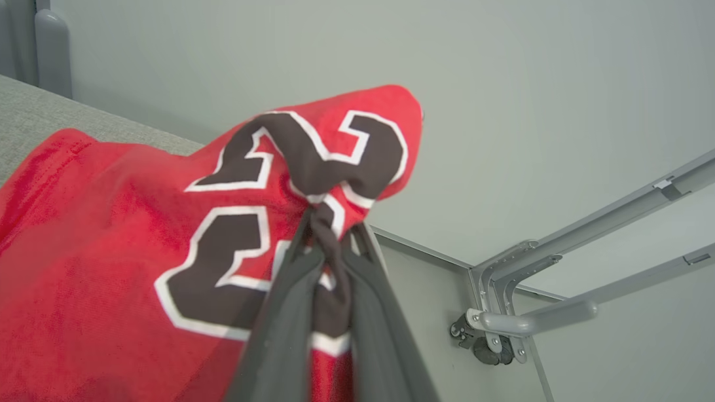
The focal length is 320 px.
Which is farther out, point <112, 2> or point <142, 86>?
point <142, 86>
Guess how far point <212, 94> is from the lens. I need it in cm. Just the number.
46
What's the depth of point <548, 43> in this frame (cm)? Just the number.
41
Tell me how far into the scene point <587, 97> sits, measured from the camera. I need it in cm. Just the number.
46
How far back from the lens is point <268, 93> (cm)? Just the number.
47
